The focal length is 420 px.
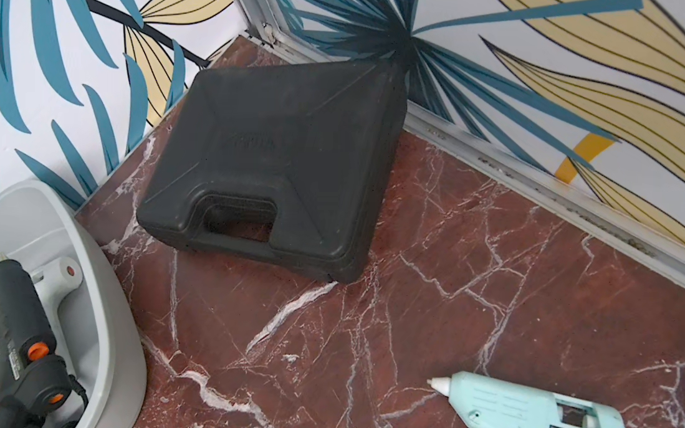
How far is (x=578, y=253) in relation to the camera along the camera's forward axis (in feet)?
1.145

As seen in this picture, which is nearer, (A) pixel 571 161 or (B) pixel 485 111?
(A) pixel 571 161

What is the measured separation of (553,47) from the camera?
1.072 feet

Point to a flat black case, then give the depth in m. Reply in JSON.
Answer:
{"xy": [273, 166], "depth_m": 0.377}

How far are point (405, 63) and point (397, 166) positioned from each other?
0.365 ft

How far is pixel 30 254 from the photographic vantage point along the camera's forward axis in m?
0.481

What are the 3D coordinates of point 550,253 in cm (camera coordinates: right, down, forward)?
(15.4, 3.1, 35.3)

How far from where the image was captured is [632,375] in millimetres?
306

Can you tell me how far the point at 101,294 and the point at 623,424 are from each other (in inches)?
15.24

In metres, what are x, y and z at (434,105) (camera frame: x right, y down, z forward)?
(0.091, -0.105, 0.487)

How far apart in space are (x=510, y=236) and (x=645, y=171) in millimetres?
96

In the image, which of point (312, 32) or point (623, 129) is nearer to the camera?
point (623, 129)

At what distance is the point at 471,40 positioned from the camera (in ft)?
1.238

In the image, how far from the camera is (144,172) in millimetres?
519

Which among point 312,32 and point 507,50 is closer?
point 507,50

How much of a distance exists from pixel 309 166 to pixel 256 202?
5.7 centimetres

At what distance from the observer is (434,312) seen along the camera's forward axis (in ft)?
1.156

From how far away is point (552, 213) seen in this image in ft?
1.204
